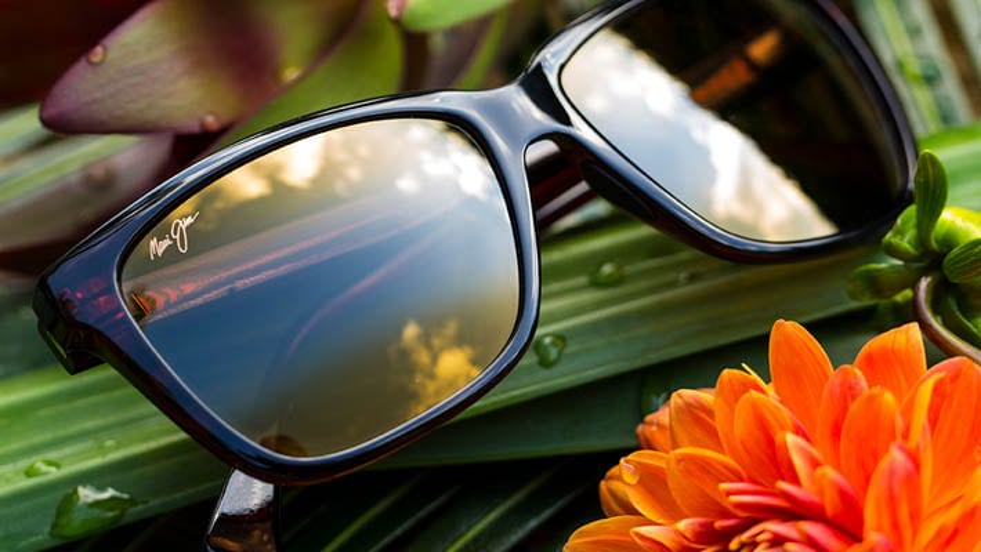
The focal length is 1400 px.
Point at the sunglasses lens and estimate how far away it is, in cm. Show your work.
Position in the image: (332, 284)
Edge pixels: (155, 345), (509, 221)
Span in the image = √((509 − 155)² + (345 − 221)²) = 375 px
True span ≈ 5.0 cm
Distance from the camera = focal length × true span ÷ span in the image = 1400 × 5.0 ÷ 375 = 18.7 cm
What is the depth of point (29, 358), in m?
0.215
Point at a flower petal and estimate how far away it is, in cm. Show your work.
Position in the image: (799, 370)
Edge pixels: (786, 322), (813, 434)
Span in the image = √((813 − 786)² + (434 − 322)²) = 115 px
True span ≈ 1.3 cm
Distance from the camera = focal length × true span ÷ span in the image = 1400 × 1.3 ÷ 115 = 15.8 cm
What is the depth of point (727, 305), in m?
0.208
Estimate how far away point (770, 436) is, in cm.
15.6
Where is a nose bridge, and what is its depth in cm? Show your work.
Position in the image: (522, 111)
Edge pixels: (463, 108), (565, 111)
Span in the image = √((565 − 463)² + (111 − 108)²) = 102 px
True span ≈ 1.5 cm
Distance from the camera = focal length × true span ÷ span in the image = 1400 × 1.5 ÷ 102 = 20.6 cm
